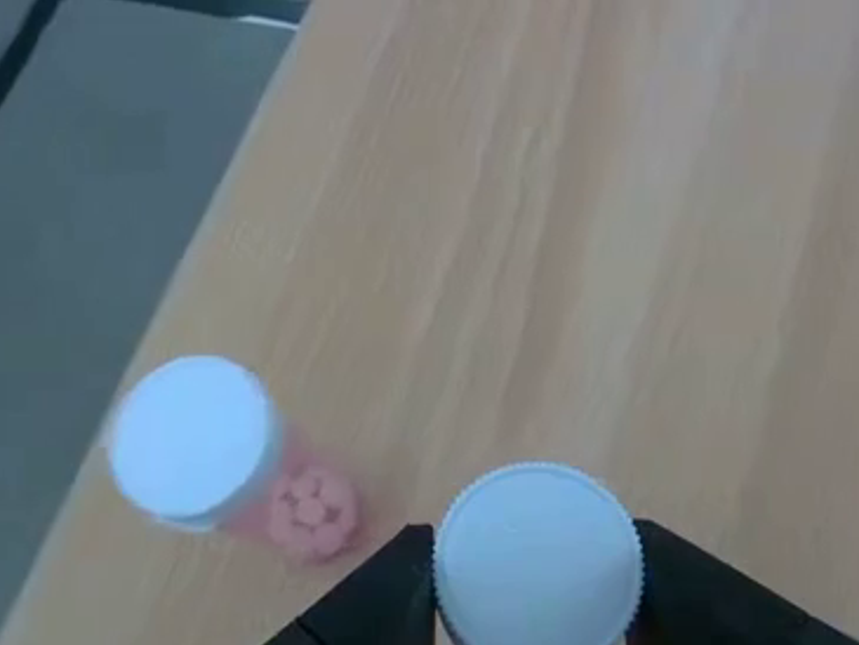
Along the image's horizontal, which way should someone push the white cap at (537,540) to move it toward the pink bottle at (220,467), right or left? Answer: Left.
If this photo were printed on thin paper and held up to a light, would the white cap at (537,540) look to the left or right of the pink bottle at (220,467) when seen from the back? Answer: Left.
